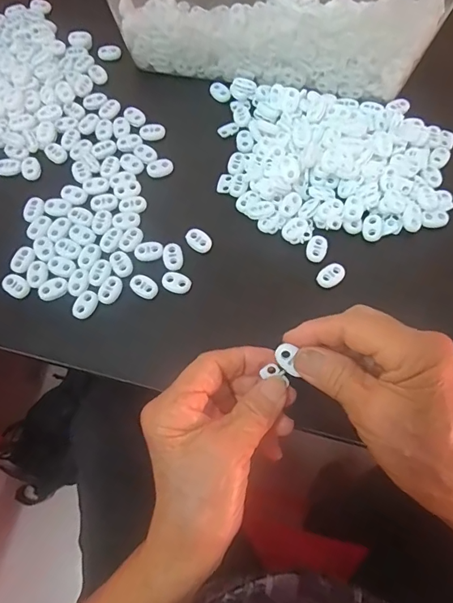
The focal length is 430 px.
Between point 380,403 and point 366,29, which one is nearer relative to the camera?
point 380,403

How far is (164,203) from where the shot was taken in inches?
14.02

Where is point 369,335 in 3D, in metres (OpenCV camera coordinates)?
(0.073, 0.017, 0.218)

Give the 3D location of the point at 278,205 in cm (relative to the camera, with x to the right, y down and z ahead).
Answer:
(4.2, -7.7, 34.3)

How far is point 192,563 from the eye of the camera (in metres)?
0.21

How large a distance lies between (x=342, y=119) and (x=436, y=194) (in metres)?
0.10

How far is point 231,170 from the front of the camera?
0.36 metres

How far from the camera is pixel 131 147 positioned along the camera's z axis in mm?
373

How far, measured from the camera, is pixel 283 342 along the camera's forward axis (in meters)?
0.26

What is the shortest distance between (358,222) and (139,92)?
0.798 ft

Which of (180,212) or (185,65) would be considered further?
(185,65)

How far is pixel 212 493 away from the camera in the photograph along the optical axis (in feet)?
0.69

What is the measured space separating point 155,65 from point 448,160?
0.28 metres

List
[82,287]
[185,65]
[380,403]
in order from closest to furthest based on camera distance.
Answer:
[380,403] → [82,287] → [185,65]

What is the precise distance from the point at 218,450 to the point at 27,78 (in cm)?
37.8

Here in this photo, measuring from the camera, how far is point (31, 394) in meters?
1.08

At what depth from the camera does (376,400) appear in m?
0.21

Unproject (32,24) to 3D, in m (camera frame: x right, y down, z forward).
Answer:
(-0.198, -0.283, 0.434)

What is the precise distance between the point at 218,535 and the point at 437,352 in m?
0.14

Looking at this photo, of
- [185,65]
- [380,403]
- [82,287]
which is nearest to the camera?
[380,403]

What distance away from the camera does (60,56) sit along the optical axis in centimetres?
41.2

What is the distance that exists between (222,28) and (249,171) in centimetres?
12.8
